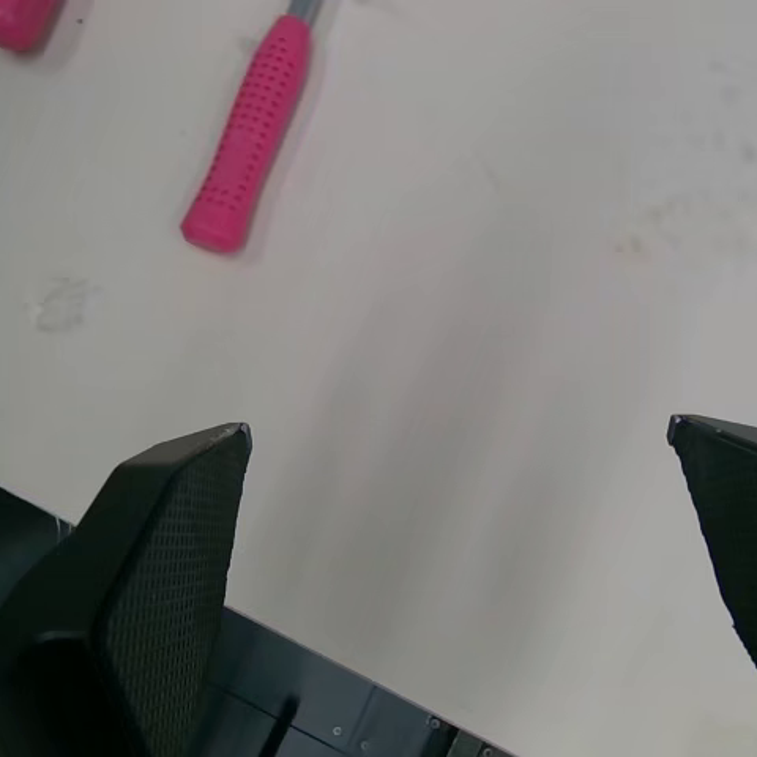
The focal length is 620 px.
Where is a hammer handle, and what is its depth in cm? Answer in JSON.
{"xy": [248, 142], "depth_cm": 24.1}
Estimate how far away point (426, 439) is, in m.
0.232
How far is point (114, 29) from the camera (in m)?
0.263
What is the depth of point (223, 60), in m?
0.261
